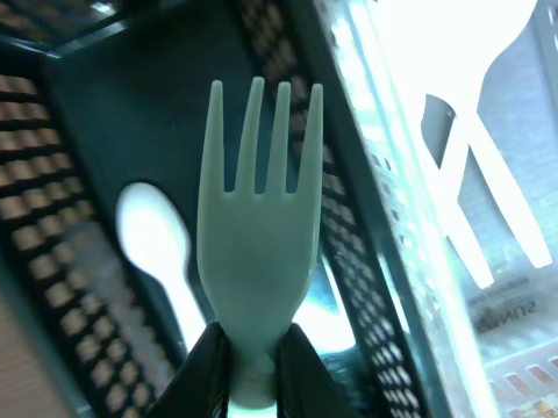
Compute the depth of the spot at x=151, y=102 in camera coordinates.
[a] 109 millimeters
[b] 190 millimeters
[b]
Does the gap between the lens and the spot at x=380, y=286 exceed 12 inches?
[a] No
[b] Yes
[a]
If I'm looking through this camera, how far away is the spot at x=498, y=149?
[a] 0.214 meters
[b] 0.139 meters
[a]
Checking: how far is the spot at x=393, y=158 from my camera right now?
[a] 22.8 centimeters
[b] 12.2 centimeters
[b]
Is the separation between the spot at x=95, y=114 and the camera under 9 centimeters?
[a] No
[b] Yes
[a]
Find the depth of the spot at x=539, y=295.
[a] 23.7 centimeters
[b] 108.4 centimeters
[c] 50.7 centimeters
[a]
